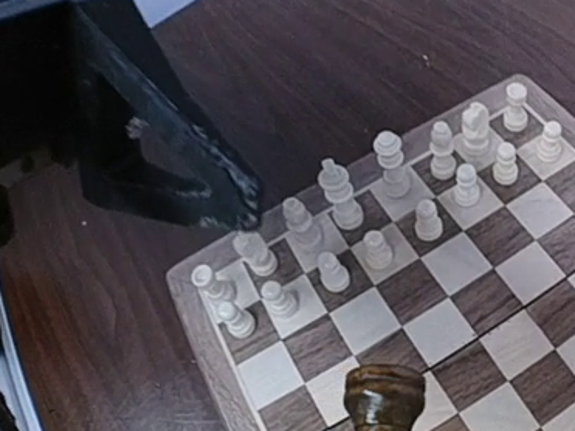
Q1. Camera distance of the spot at (241, 106)? A rough figure will do. Don't use digits.
A1. Four hundred forty-two millimetres

Q2. Estimate how far from the lens the spot at (250, 152) is. A rough figure will do. Don't use digits.
A2. Four hundred ten millimetres

Q3. Could you work out the distance between the spot at (200, 62) and the spot at (241, 106)? A rough figure will do. Don't use digits.
A3. Eighty-seven millimetres

